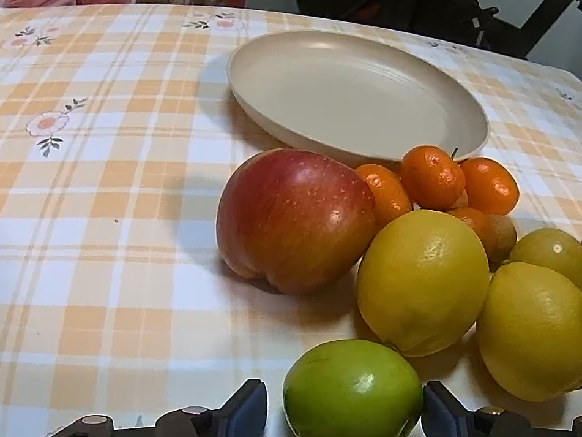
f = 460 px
Measured point to point, the plate at (355, 100) and the yellow fruit at (423, 274) are 21.0 centimeters apart.
The span of the big red apple at (297, 219) from edge to edge is 6.3 centimeters.
For the big red apple at (297, 219) versus the plate, closer to the camera is the big red apple.
Of the green apple at (352, 396) and the yellow fruit at (423, 274), the camera is farther from the yellow fruit.
